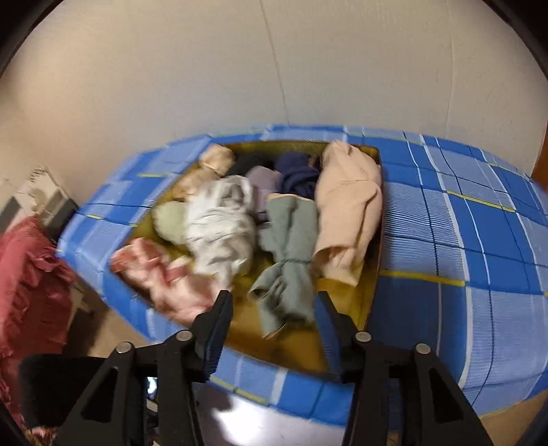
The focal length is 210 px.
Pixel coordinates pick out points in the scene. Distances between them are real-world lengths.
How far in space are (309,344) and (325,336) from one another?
3.98 inches

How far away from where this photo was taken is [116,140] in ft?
2.31

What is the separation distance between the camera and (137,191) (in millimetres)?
468

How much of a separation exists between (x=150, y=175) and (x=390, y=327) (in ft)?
2.07

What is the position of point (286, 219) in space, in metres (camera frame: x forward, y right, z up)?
(0.210, 0.014, 0.018)

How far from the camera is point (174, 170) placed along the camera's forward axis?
486mm

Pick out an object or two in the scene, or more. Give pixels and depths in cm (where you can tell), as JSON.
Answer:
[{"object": "blue checked bin", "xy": [462, 240]}, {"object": "grey-green garment", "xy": [287, 260], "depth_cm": 19.0}]

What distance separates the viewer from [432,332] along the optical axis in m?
0.14

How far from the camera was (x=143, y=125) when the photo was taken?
24.02 inches

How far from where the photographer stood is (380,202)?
190 millimetres

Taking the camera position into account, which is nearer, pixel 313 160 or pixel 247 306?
pixel 247 306

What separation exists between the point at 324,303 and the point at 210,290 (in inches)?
5.23

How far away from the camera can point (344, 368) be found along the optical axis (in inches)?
2.48

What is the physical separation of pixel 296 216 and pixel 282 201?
0.87 inches

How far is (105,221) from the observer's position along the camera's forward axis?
419 mm

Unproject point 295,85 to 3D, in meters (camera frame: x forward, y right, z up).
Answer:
(0.404, 0.056, 0.361)

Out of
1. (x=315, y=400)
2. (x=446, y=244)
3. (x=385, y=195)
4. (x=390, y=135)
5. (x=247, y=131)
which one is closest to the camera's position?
(x=315, y=400)

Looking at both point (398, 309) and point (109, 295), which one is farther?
point (109, 295)
